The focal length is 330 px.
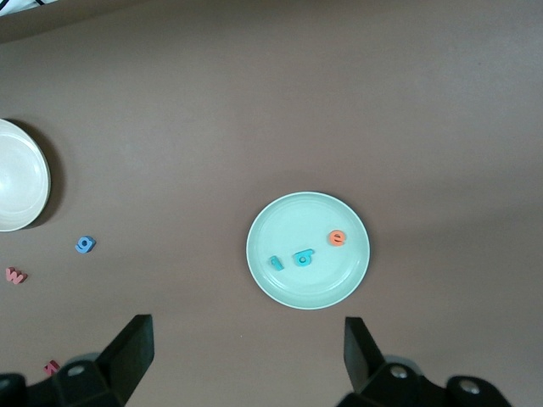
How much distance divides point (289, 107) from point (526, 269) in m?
0.459

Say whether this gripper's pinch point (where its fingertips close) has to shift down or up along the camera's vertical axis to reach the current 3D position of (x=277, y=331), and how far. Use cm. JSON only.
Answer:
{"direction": "down", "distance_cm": 16.5}

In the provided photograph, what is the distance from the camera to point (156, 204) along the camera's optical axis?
1.869 feet

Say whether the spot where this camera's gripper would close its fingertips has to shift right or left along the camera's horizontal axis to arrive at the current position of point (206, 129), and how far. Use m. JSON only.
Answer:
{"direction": "left", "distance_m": 0.099}

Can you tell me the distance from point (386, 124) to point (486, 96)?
0.492ft

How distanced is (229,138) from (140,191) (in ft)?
0.601

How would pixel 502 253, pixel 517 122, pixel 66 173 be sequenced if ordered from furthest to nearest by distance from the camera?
pixel 66 173
pixel 502 253
pixel 517 122

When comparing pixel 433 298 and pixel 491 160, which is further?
pixel 433 298

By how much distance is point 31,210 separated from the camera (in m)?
0.582

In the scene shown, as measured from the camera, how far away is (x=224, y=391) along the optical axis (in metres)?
0.616

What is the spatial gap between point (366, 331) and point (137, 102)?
537 millimetres

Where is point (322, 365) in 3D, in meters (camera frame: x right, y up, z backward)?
(0.088, -0.289, -0.585)

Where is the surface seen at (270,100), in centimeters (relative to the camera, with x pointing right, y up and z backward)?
(-0.5, 16.6, -52.1)

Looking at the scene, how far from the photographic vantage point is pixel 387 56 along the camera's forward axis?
493 millimetres

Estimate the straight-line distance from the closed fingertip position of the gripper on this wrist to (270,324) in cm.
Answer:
44.7

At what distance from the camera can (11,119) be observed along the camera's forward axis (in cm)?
57.2

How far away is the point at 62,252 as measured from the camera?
1.983ft

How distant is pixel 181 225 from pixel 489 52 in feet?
1.805

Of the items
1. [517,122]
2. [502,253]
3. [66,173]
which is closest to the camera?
[517,122]

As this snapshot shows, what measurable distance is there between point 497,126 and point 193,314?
0.588m

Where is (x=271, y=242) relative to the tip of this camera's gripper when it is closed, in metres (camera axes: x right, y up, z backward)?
(0.008, -0.003, -0.389)

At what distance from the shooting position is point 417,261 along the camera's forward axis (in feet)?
1.762

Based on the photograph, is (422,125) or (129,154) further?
(129,154)

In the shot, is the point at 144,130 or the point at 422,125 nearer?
the point at 422,125

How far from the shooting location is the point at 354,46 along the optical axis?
0.495 metres

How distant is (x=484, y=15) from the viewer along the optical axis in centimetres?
47.1

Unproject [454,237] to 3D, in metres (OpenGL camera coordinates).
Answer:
(0.291, -0.053, -0.525)
